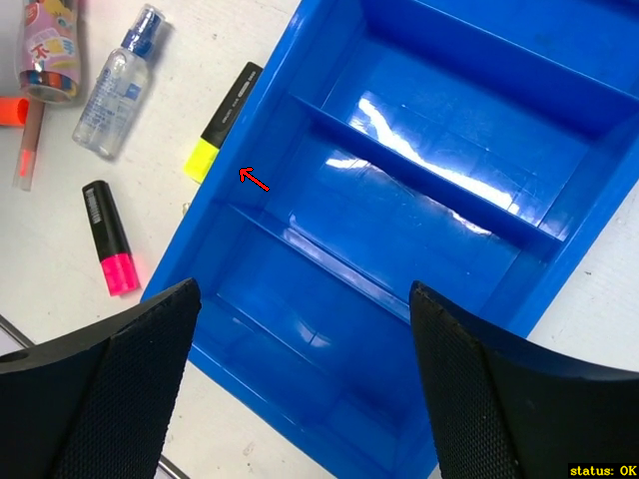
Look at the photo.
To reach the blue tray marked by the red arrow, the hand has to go left.
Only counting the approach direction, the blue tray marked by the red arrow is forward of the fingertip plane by 0.11 metres.
